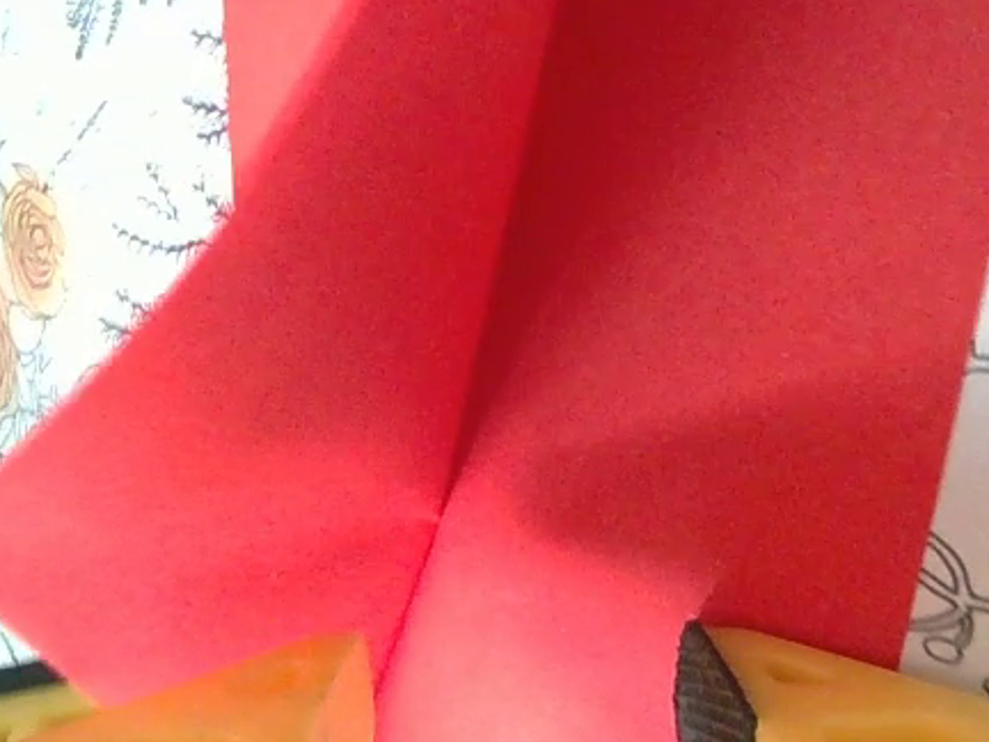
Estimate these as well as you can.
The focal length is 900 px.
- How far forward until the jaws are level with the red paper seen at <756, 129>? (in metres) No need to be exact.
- 0.01 metres
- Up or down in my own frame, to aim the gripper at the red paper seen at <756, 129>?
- up
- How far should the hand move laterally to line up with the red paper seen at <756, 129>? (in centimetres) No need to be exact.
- 2 centimetres to the right
